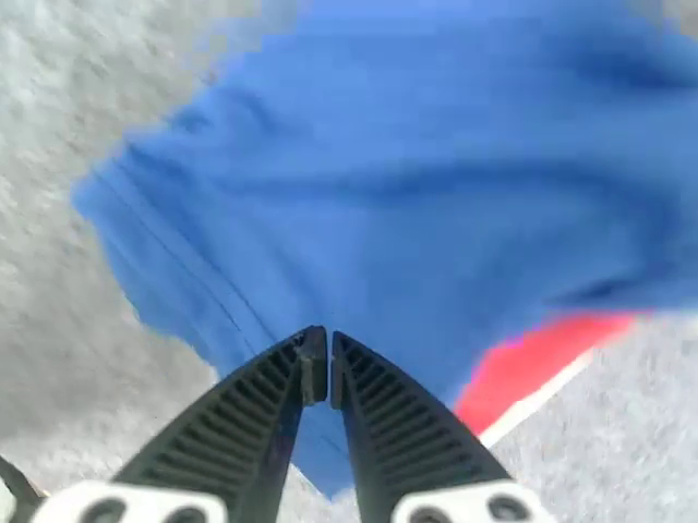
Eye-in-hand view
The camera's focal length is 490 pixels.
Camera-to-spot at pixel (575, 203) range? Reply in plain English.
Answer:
Its depth is about 8.2 inches.
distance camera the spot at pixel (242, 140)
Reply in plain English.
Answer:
I'd say 7.8 inches.
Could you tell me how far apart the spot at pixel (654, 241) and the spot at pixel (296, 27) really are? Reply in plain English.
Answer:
That's roughly 6.8 inches.
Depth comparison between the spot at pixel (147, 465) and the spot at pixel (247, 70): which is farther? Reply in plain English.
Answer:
The more distant is the spot at pixel (247, 70).
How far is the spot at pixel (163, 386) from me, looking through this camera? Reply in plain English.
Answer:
Looks like 9.4 inches.
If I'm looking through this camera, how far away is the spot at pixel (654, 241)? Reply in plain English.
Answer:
Roughly 8.4 inches from the viewpoint.
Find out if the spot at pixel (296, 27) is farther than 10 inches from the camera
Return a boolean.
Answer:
false
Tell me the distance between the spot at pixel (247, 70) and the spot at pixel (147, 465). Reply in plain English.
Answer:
They're about 6.1 inches apart.
